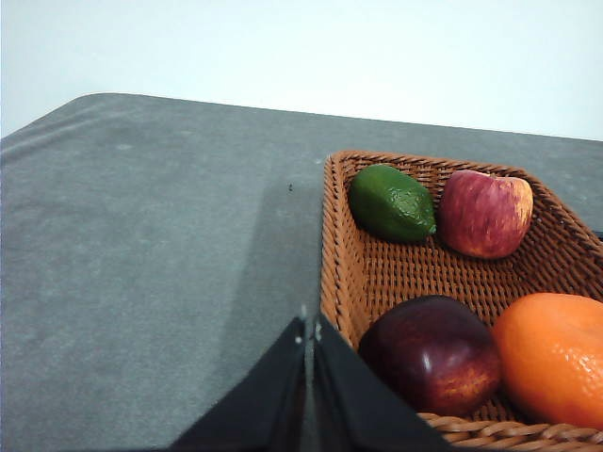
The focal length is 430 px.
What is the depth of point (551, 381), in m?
0.203
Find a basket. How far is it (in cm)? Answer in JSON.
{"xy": [369, 275], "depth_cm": 33.2}
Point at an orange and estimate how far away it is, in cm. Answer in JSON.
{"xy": [547, 334], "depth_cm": 21.4}
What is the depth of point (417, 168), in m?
0.408
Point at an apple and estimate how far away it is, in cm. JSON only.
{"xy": [430, 348], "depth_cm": 19.8}
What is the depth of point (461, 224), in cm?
34.0
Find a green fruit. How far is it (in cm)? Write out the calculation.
Position in the image: (390, 204)
Endpoints: (350, 184), (435, 227)
Apparent size = sqrt((435 - 350)**2 + (227 - 184)**2) = 95 px
Actual size ~ 8.1 cm
Distance = focal length * actual size / apparent size = 430 * 8.1 / 95 = 36.7 cm
